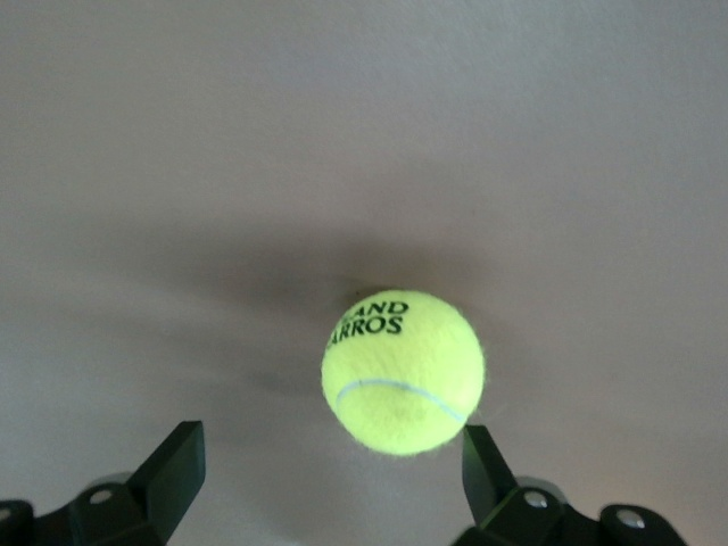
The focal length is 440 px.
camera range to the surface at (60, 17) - 18.3 centimetres
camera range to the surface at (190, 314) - 22.2 centimetres
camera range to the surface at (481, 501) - 12.4 centimetres
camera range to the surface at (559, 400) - 22.6 centimetres
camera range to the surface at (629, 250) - 20.0 centimetres
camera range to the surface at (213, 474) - 25.3 centimetres
